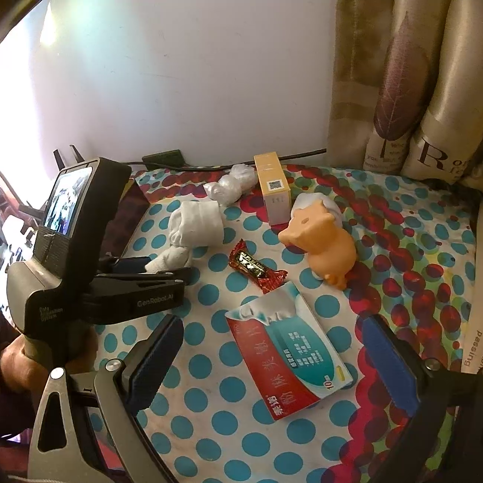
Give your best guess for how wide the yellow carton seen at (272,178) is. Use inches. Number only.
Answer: 1.1
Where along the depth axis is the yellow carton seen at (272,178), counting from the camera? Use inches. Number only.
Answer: 9.8
